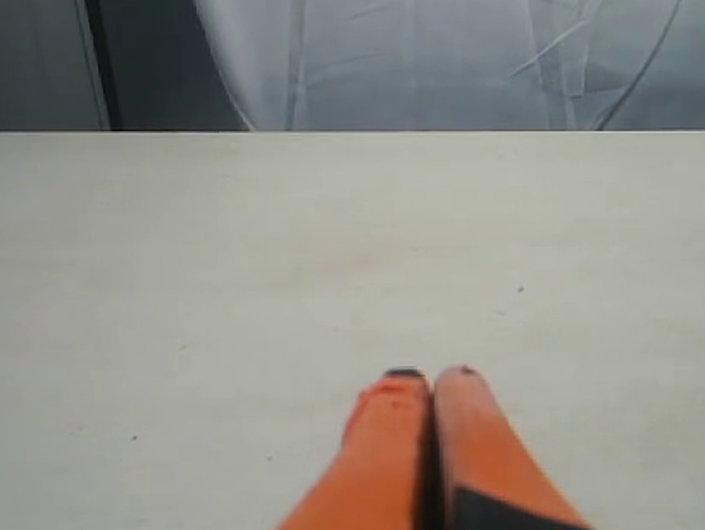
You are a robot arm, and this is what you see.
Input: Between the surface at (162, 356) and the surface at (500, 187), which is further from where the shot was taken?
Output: surface at (500, 187)
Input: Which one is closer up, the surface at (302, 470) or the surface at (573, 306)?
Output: surface at (302, 470)
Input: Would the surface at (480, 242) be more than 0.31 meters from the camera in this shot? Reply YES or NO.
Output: YES
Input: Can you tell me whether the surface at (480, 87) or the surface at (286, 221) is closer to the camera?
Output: surface at (286, 221)
